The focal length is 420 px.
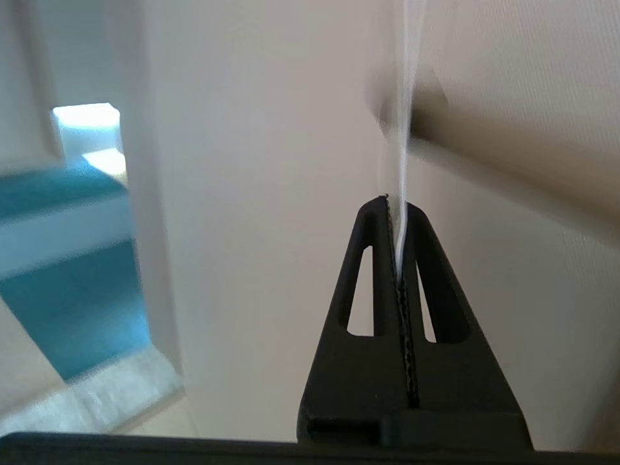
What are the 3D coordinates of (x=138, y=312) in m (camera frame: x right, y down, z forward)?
(-0.583, 0.272, 1.482)

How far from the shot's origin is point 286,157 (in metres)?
0.336

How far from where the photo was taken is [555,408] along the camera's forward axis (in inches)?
6.07

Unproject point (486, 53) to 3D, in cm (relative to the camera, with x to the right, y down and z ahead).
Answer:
(6.8, -6.9, 15.5)

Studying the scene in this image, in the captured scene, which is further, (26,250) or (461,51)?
(26,250)

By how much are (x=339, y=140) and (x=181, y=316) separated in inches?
31.03

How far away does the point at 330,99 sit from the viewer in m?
0.264

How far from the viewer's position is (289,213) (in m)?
0.356

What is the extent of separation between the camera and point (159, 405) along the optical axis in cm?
116.7

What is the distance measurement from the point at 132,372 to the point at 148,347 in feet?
0.319

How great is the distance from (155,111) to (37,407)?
91.7cm

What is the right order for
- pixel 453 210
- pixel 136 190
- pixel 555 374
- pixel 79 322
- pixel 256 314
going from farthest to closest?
pixel 79 322 > pixel 136 190 > pixel 256 314 > pixel 453 210 > pixel 555 374

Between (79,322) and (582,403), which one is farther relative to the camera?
(79,322)

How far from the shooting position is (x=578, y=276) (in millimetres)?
135

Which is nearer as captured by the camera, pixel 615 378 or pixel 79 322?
pixel 615 378

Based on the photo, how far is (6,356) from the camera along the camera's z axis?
4.237 feet

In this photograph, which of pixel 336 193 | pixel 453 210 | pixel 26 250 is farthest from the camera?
pixel 26 250

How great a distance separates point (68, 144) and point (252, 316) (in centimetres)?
255.4

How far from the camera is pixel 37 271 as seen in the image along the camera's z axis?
5.402 ft

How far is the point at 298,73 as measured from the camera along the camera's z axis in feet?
0.956

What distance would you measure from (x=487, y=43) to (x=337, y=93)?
114mm

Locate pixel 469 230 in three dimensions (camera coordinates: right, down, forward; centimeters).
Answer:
(6.9, -0.1, 17.5)

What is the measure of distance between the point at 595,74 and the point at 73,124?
2910mm
